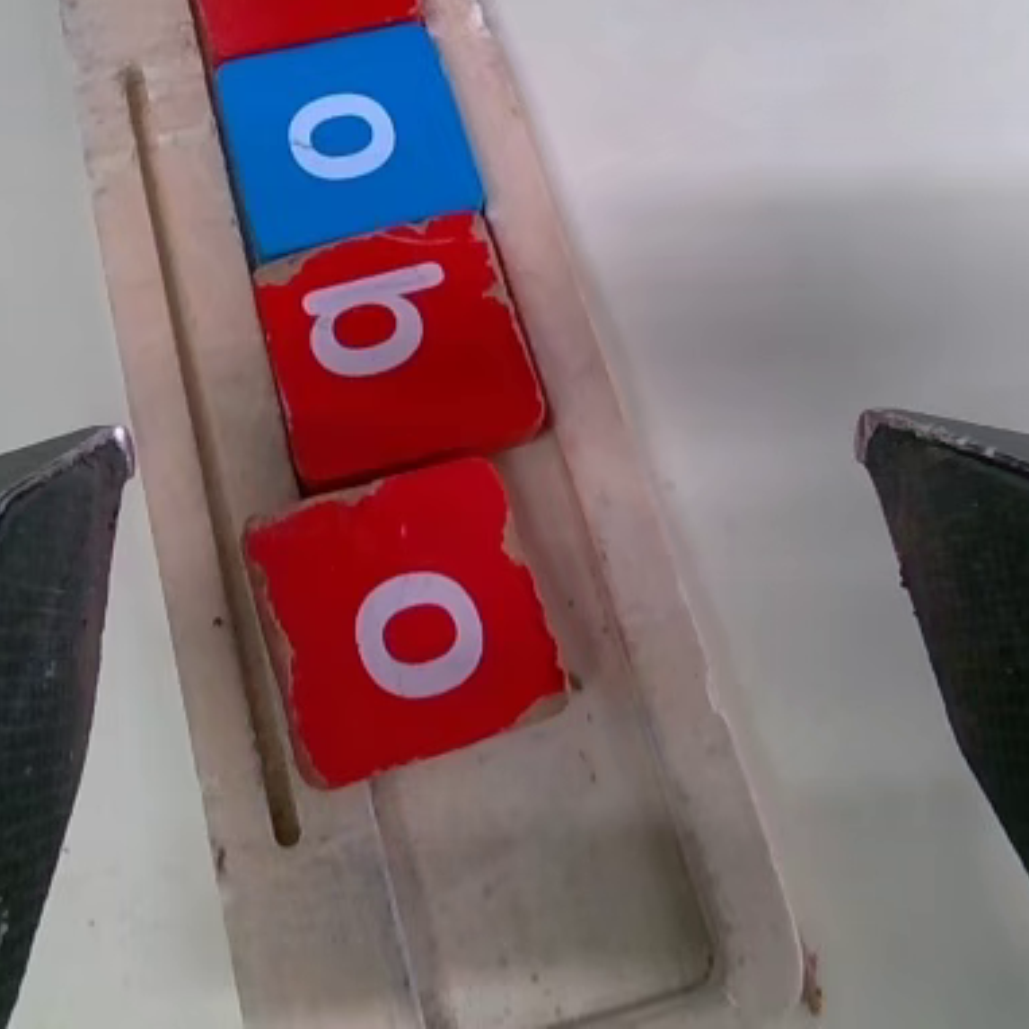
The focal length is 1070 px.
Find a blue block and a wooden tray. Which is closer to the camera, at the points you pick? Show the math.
Blue block: at (348, 141), depth ≈ 14.3 cm
Wooden tray: at (569, 868), depth ≈ 11.4 cm
Compare the depths: 11.4 < 14.3
Closer: wooden tray
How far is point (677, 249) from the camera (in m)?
0.14
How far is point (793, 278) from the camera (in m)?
0.14
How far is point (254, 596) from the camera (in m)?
0.12
